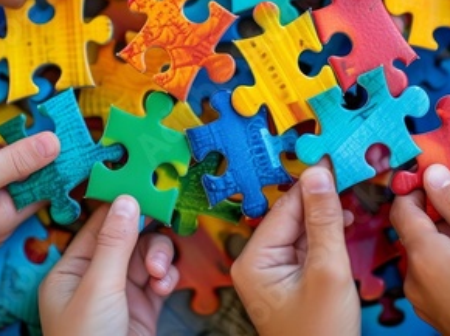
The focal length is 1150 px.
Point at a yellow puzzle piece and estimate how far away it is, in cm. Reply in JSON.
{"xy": [47, 45], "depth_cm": 54.9}
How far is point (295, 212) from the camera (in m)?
0.515
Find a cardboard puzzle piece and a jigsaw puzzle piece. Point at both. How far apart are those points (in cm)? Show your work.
Cardboard puzzle piece: pixel (64, 163), depth ≈ 52.8 cm
Jigsaw puzzle piece: pixel (362, 129), depth ≈ 51.2 cm
Offset in the image plane ≈ 13.6 cm
Depth offset = 52.8 - 51.2 = 1.6 cm
Total distance = √(offset in the image plane² + depth offset²) = √(13.6² + 1.6²) = 13.7 cm
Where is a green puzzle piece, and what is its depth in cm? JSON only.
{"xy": [141, 158], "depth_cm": 52.0}
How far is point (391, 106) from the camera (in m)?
0.513
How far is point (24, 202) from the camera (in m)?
0.535
